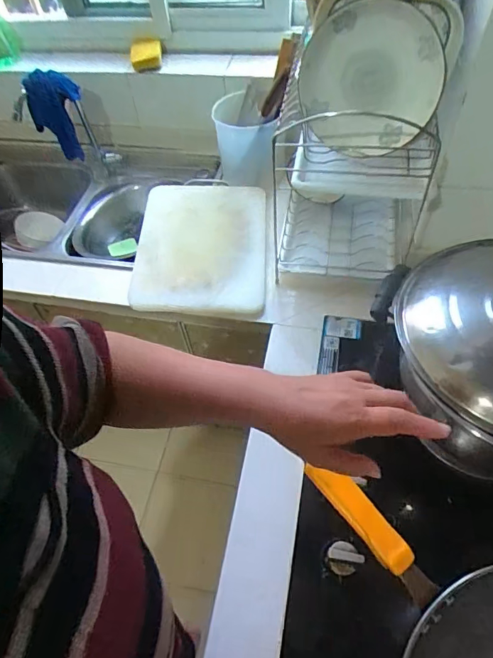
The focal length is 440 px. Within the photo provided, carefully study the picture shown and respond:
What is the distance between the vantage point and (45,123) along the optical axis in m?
1.113

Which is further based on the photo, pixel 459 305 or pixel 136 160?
pixel 136 160

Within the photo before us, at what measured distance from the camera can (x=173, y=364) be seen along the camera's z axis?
1.414 feet

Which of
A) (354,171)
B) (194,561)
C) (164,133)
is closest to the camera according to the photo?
(354,171)

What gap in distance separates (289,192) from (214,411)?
722 millimetres

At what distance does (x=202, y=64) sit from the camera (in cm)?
101.5

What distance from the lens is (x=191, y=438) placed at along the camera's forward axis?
4.987ft

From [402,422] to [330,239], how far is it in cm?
64.7

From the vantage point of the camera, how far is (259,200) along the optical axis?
1012mm

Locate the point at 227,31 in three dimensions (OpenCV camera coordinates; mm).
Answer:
(-44, -690, 1031)

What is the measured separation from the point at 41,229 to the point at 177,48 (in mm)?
628

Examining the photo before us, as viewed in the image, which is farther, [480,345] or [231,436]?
[231,436]

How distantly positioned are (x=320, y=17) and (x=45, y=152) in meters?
0.856

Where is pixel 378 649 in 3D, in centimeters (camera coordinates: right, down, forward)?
(15.9, 38.5, 53.3)

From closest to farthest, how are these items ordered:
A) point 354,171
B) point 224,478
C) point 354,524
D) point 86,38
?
1. point 354,524
2. point 354,171
3. point 86,38
4. point 224,478

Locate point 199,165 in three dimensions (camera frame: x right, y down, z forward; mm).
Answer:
(-126, -442, 1199)

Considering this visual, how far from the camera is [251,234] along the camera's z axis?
94.8 centimetres

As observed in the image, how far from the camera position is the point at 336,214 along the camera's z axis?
3.272ft

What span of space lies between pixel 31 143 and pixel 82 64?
0.246 metres

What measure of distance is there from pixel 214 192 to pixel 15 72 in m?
0.521

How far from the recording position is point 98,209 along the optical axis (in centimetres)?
113.9

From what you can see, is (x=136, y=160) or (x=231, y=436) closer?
(x=136, y=160)

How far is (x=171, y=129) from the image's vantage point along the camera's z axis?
3.845 feet
